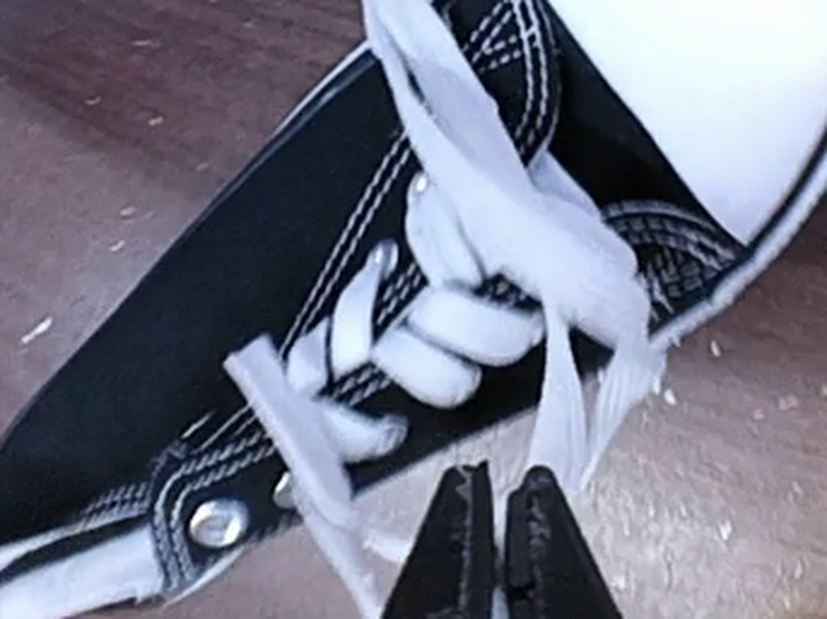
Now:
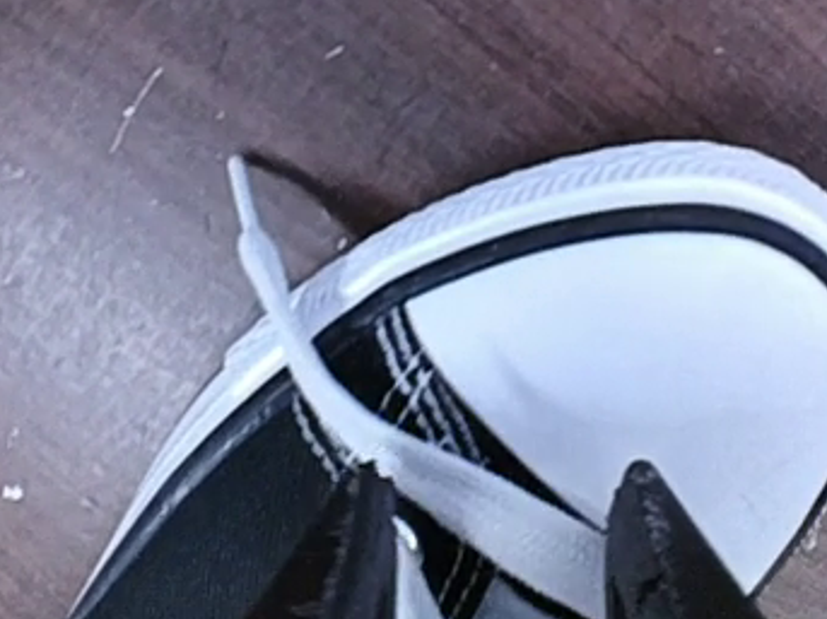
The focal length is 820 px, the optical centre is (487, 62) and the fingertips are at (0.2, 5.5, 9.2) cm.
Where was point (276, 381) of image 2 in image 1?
[367, 56]
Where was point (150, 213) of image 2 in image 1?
[248, 32]
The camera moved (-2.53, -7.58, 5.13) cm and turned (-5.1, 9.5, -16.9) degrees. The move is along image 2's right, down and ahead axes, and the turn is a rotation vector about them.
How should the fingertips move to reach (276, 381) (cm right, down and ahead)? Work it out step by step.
Match in image 1: (367, 56)
Lens distortion: large, but it mostly cancels out here
Corrected for the turn = (367, 56) rotated by (5.1, -9.5, 16.9) degrees = (242, -75)
Shift in y = -75 − 381 = -456 px
Pixels from centre = -75 − 62 = -137 px
Depth = (focal length × move down − pixels from centre × move ahead) / shift = (820 × (-7.58) − (-137) × 5.13) / (-456) = (-6215.6 − (-702.81)) / (-456) = -5512.79 / (-456) = 12.1 cm
Right of the camera ≈ -3.4 cm
Down from the camera ≈ 5.1 cm
From the fingertips = (right, down, depth) − fingertips = (-3.4, 5.1, 12.1) − (0.2, 5.5, 9.2) = (-3.6, -0.4, 2.9) cm
Is that point where the fingertips would close? no
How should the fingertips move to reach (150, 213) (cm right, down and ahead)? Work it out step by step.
Match in image 1: (248, 32)
Lens distortion: large, but it mostly cancels out here
Corrected for the turn = (248, 32) rotated by (5.1, -9.5, 16.9) degrees = (122, -140)
Shift in y = -140 − 213 = -353 px
Pixels from centre = -140 − 62 = -202 px
Depth = (focal length × move down − pixels from centre × move ahead) / shift = (820 × (-7.58) − (-202) × 5.13) / (-353) = (-6215.6 − (-1036.26)) / (-353) = -5179.34 / (-353) = 14.7 cm
Right of the camera ≈ -6.5 cm
Down from the camera ≈ 2.9 cm
From the fingertips = (right, down, depth) − fingertips = (-6.5, 2.9, 14.7) − (0.2, 5.5, 9.2) = (-6.7, -2.6, 5.5) cm
Is that point where the fingertips would close? no
